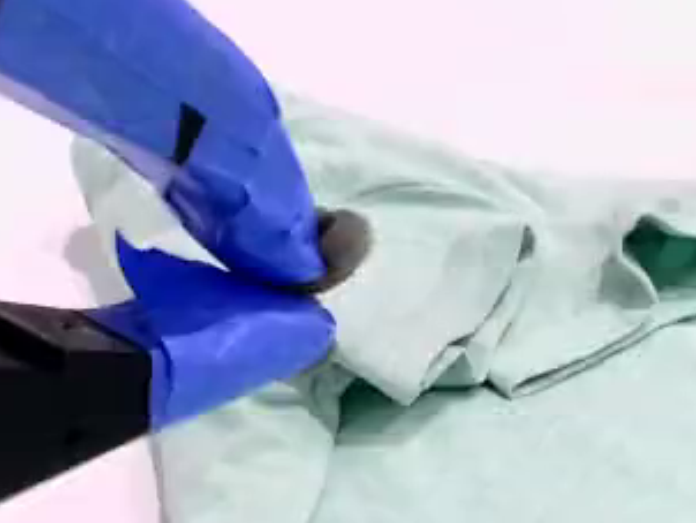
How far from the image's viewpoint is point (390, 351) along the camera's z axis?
0.495 ft

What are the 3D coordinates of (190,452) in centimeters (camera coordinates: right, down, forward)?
(-2.2, 3.0, 14.2)

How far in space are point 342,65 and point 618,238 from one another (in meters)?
0.195

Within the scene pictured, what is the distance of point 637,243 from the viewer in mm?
178

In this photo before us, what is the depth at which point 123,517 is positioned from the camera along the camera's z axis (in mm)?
142

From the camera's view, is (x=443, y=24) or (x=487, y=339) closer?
(x=487, y=339)

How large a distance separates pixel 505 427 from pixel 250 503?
4.1 cm

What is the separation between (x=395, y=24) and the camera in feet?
1.307

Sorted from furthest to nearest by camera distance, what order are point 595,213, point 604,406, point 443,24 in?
1. point 443,24
2. point 595,213
3. point 604,406

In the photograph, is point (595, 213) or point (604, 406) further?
point (595, 213)

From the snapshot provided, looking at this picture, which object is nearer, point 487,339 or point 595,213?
point 487,339

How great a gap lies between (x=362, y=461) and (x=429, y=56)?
24.1 cm

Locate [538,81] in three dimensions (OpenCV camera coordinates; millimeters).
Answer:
(61, -63, 316)

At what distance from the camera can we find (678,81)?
0.996ft

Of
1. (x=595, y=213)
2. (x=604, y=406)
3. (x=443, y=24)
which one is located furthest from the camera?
(x=443, y=24)

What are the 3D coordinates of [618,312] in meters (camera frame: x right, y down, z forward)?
(0.047, 0.010, 0.169)

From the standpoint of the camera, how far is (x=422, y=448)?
0.478 feet

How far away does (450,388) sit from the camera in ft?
0.521

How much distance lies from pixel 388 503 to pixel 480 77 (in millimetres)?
221

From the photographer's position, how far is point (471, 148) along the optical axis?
0.886 feet

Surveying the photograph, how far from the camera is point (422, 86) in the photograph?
32.4cm

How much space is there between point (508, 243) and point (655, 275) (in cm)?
2.8
